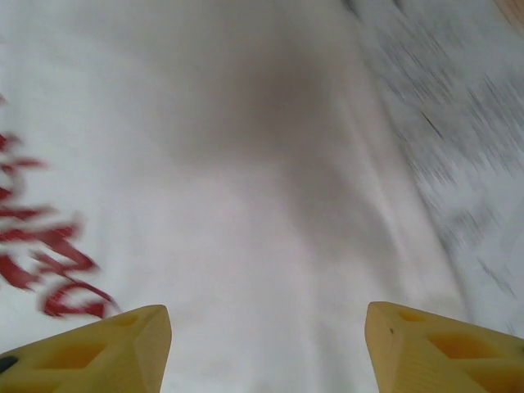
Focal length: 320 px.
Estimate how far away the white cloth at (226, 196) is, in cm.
17.3
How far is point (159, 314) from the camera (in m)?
0.09
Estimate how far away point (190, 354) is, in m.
0.18
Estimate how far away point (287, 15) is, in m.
0.14
